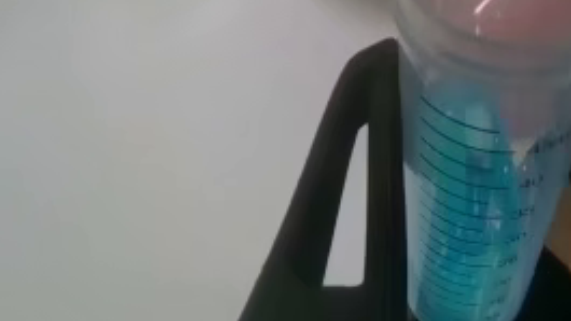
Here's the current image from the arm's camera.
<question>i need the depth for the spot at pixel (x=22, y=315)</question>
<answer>approx. 30 centimeters</answer>
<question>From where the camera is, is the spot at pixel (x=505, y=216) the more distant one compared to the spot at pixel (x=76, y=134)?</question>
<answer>no</answer>
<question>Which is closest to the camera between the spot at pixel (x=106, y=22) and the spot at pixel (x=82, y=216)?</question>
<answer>the spot at pixel (x=106, y=22)</answer>
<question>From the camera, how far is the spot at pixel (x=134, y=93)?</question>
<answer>approx. 26 centimeters</answer>
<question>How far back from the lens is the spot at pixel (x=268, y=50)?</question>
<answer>approx. 27 centimeters</answer>
